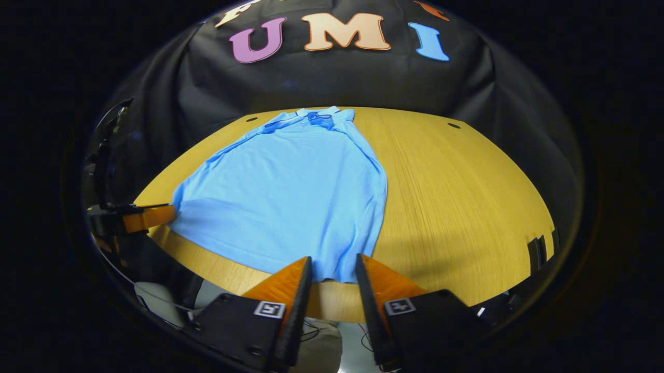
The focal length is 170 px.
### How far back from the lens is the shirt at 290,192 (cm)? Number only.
23.2

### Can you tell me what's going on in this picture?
A fisheye view shows a light blue shirt laid out on a wooden table, with black and orange gripper jaws near its hem and colorful letters on a dark cloth behind.

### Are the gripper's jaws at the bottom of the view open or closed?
The jaws are open, with a gap between them.

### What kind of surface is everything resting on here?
It's a light yellowish wooden tabletop with rounded edges.

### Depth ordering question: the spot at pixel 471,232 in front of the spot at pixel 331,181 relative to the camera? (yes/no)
Yes.

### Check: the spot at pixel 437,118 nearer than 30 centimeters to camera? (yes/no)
No.

